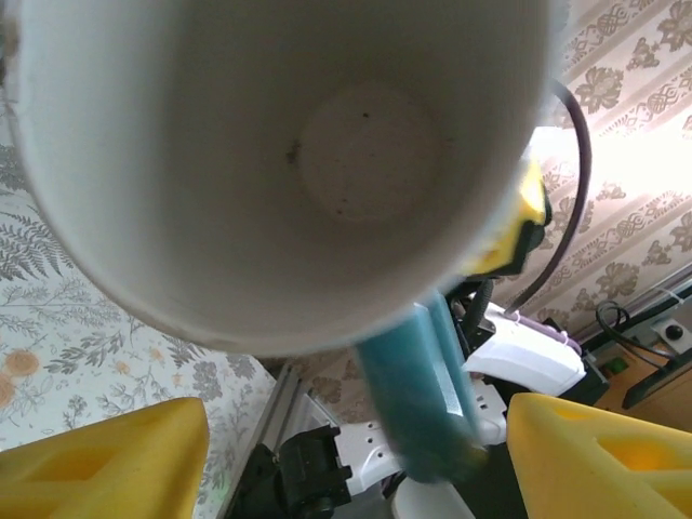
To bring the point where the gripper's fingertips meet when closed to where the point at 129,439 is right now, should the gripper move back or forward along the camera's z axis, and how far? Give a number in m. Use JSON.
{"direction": "back", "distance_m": 0.022}

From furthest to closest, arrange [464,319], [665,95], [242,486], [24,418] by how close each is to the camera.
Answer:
[665,95], [242,486], [24,418], [464,319]

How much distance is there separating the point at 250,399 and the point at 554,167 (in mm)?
601

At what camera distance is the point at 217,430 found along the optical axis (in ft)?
1.804

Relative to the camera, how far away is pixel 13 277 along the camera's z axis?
452 mm

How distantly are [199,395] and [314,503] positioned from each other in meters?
0.220

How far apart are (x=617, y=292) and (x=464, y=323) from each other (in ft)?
1.810

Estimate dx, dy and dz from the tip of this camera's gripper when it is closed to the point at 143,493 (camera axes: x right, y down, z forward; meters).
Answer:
(-0.035, 0.004, -0.026)

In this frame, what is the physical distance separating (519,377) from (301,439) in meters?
0.246

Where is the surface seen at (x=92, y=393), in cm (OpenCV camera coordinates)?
(-27.2, 14.0, 44.1)

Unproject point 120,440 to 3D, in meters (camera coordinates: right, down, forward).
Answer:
(-0.039, 0.031, 0.071)

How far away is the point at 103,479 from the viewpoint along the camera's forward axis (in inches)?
2.38

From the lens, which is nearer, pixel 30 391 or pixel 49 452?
pixel 49 452

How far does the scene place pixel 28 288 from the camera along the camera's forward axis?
458mm

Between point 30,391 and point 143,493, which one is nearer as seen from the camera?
point 143,493

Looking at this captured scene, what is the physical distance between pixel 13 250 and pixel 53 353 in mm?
135

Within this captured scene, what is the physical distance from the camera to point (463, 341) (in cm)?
31.1

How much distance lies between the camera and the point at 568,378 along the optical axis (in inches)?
16.92

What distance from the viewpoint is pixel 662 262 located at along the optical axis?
692 mm

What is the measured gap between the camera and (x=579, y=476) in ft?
0.216

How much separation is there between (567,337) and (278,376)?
19.10 inches

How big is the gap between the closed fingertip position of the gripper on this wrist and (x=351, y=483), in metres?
0.414

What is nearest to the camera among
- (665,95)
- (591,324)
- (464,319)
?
(464,319)

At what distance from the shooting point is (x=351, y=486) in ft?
1.485

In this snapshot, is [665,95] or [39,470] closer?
[39,470]

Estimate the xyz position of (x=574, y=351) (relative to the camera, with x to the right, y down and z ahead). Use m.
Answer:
(0.243, 0.099, 0.451)

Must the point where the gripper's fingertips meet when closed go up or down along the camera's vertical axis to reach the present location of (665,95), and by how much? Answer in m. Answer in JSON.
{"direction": "up", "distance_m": 0.281}
